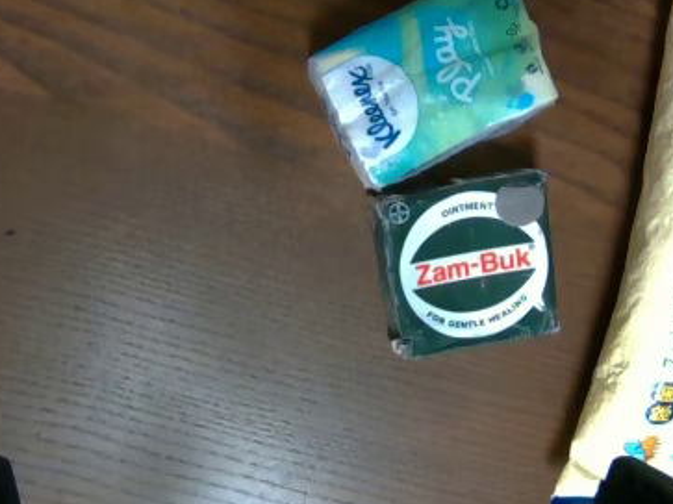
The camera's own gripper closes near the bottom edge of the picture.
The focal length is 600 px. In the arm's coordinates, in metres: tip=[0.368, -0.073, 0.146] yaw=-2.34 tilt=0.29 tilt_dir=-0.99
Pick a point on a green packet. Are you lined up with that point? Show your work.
Green packet: at (432, 78)
Where the gripper would land: (277, 297)
Error right in the picture ≈ 0.052 m
Error up in the picture ≈ 0.083 m
Picture right, in the arm's axes = (cos(yaw), sin(yaw)) = (cos(-2.34), sin(-2.34)) = (-0.696, -0.718)
Picture up, in the arm's axes = (-sin(yaw), cos(yaw)) = (0.718, -0.696)
Move = error right × picture right + error up × picture up = 0.052 × (-0.696, -0.718) + 0.083 × (0.718, -0.696) = (0.023, -0.095) m
Goal = tip + move = (0.368, -0.073) + (0.023, -0.095) = (0.391, -0.168) m
Distance to move = √(0.023² + (-0.095)²) = 0.098 m
Lined up (within 0.02 m)? 0.098 ≥ 0.02, so no
